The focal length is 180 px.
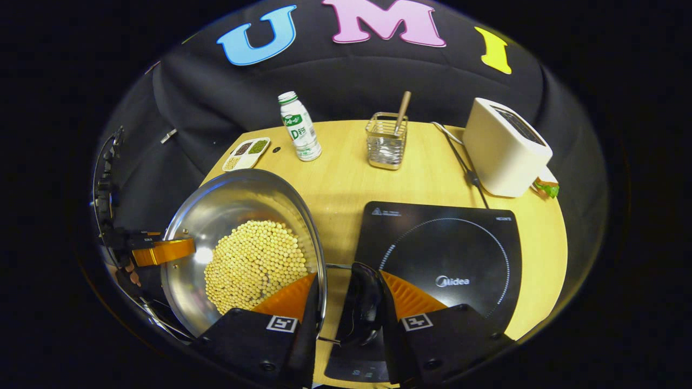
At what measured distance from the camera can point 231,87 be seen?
443 millimetres

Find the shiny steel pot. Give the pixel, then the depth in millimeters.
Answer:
[243,243], 202 millimeters

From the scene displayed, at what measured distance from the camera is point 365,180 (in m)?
0.375

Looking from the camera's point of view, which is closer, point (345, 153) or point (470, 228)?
point (470, 228)

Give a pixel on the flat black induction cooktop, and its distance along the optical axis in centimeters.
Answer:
(448,259), 19.9 centimeters

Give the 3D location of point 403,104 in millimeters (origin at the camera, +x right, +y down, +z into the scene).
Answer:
(125, -240, 323)

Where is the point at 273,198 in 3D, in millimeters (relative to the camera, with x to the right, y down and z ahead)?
(-85, -1, 188)

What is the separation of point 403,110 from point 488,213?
295 mm

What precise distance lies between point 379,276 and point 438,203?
246 millimetres

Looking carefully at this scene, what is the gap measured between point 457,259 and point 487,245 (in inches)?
2.41

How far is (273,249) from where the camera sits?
0.627ft

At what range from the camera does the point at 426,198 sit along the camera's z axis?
321 millimetres

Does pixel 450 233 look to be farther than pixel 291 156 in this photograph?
No

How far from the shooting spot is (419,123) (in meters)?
0.492

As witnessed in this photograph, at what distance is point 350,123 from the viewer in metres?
0.538

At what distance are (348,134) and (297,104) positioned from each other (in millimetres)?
217

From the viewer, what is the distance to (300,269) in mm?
170

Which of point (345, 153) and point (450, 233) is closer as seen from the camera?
point (450, 233)

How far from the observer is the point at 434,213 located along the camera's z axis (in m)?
0.247
